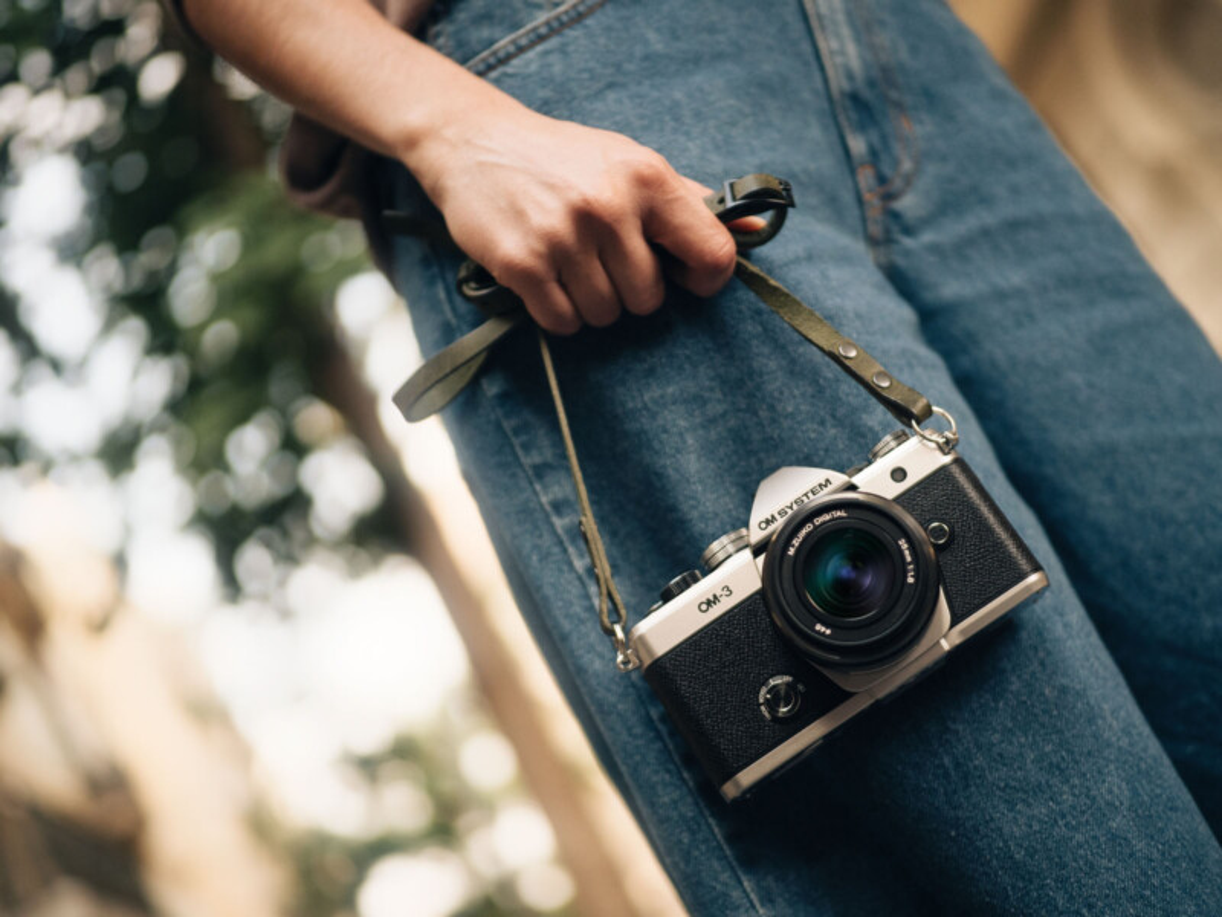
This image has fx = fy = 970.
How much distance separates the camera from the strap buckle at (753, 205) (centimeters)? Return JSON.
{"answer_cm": 34.1}

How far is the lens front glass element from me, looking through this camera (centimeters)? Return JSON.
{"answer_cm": 34.0}

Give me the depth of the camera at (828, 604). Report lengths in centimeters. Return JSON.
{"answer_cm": 33.6}

